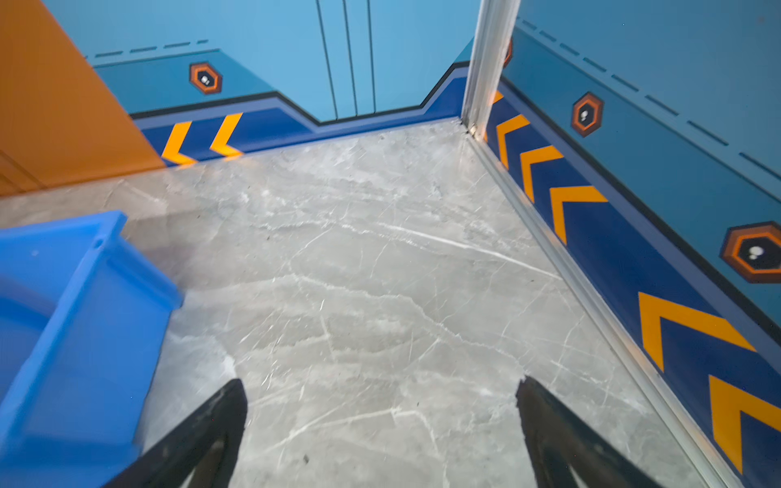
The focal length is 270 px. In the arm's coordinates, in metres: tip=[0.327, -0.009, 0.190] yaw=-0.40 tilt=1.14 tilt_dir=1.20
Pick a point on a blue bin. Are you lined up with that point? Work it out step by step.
Blue bin: at (88, 302)
Going straight down, the gripper lands at: (391, 437)
Offset right in the image ~ -0.233 m
Offset up in the image ~ 0.076 m
Image right, in the arm's axes = (cos(yaw), sin(yaw)) = (cos(-0.40), sin(-0.40)) = (0.921, -0.389)
Image up, in the arm's axes = (-sin(yaw), cos(yaw)) = (0.389, 0.921)
Move = offset right * image right + offset up * image up = -0.233 * (0.921, -0.389) + 0.076 * (0.389, 0.921) = (-0.185, 0.161) m
Target = tip + move = (0.327, -0.009) + (-0.185, 0.161) = (0.142, 0.152) m
Distance to move = sqrt((-0.185)**2 + 0.161**2) = 0.245 m
Lined up (within 0.02 m)? 0.245 >= 0.02, so no
